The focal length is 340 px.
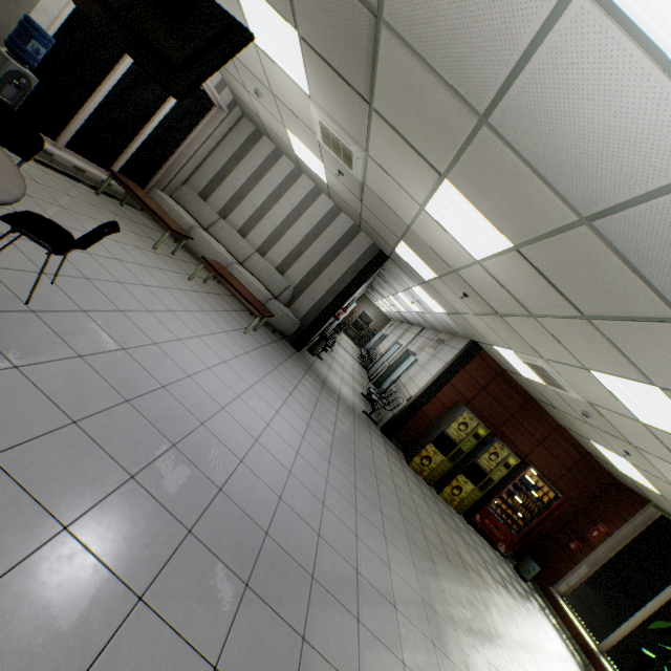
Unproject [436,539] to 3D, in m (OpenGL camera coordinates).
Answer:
(1.65, -3.33, -5.48)

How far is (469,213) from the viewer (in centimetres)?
351

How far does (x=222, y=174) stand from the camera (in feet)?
27.4

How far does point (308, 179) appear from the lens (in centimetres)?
826

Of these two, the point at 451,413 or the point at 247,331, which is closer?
the point at 247,331

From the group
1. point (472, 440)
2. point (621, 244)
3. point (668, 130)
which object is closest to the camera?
point (668, 130)

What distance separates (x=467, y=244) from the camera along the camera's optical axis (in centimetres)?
417

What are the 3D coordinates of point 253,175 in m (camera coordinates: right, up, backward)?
(-2.04, 3.97, -8.32)

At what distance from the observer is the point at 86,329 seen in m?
2.91

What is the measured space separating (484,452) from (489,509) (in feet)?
4.43

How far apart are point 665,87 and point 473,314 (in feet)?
17.5

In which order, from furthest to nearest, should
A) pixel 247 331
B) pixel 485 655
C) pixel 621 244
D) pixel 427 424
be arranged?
1. pixel 427 424
2. pixel 247 331
3. pixel 485 655
4. pixel 621 244

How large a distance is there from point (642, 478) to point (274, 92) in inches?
379

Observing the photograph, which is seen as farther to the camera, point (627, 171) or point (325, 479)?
point (325, 479)

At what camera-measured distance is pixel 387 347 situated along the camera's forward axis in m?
17.9

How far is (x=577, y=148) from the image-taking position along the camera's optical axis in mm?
1942

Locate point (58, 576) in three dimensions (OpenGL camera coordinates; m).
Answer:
(-1.21, -1.05, -1.46)

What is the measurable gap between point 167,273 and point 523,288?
211 inches

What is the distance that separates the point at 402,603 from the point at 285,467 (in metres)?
1.73

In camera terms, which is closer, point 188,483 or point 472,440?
point 188,483

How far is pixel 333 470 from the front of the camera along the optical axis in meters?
4.54

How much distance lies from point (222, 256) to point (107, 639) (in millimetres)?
7157

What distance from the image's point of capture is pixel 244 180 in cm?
834
